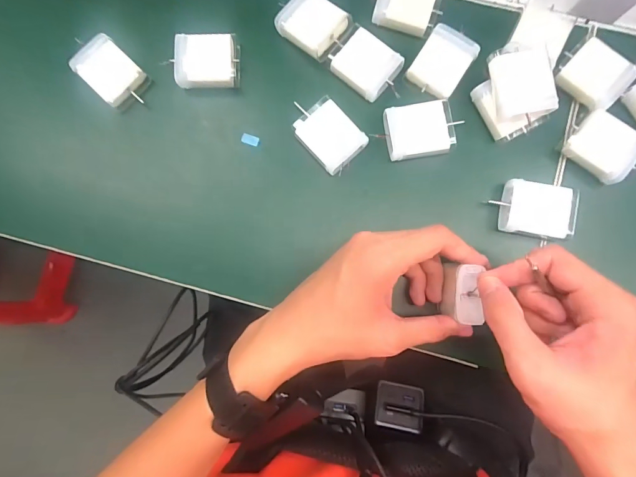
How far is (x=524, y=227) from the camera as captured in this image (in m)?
0.292

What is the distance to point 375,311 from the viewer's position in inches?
9.73

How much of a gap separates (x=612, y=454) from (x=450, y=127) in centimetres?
23.4

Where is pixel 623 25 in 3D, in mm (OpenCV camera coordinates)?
(255, -178, 313)

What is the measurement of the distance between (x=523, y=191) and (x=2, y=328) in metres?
1.434

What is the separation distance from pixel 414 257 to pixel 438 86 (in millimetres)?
155

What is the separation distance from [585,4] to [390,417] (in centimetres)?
40.6

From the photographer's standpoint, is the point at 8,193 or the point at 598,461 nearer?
the point at 598,461

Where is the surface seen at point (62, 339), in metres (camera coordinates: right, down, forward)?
(-0.836, 0.330, 1.225)

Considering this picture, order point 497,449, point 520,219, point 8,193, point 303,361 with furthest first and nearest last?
1. point 8,193
2. point 497,449
3. point 520,219
4. point 303,361

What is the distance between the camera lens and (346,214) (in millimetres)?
316

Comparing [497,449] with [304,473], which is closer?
[304,473]

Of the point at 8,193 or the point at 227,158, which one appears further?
the point at 8,193

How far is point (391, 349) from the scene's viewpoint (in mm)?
257

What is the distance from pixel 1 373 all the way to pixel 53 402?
18.4 centimetres

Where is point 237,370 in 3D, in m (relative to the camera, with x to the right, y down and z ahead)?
(-0.056, 0.092, 0.260)

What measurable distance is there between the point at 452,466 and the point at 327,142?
0.317 metres

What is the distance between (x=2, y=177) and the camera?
20.35 inches

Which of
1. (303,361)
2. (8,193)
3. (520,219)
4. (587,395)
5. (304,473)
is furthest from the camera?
(8,193)

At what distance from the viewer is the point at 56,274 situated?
0.928 meters

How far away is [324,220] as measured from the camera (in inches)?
12.53

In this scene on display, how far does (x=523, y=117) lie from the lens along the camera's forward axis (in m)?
0.285

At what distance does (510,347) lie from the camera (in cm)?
21.5
